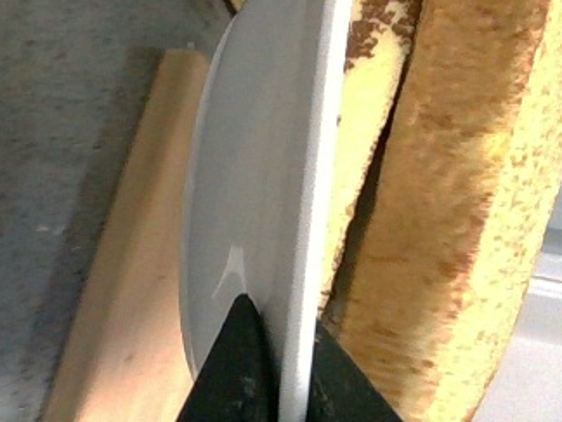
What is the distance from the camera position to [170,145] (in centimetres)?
26.2

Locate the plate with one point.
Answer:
(243,169)

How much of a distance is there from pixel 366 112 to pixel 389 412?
52 millimetres

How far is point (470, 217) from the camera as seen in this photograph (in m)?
0.112

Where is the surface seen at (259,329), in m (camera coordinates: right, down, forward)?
(-0.003, 0.015, 0.090)

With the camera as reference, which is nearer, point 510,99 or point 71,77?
point 510,99

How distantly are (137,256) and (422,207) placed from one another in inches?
6.17

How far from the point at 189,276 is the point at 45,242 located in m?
0.118

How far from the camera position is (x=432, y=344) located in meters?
0.113

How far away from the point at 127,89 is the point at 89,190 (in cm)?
4.3

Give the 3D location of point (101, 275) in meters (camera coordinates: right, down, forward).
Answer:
(-0.065, 0.023, 0.244)

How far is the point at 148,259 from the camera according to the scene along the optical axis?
256mm

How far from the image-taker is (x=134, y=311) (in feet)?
0.833

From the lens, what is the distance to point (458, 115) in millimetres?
112

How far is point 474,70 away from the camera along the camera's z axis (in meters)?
0.112

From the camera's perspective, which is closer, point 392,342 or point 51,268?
point 392,342

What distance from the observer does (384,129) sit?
0.117 meters

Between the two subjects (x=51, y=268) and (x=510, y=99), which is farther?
(x=51, y=268)
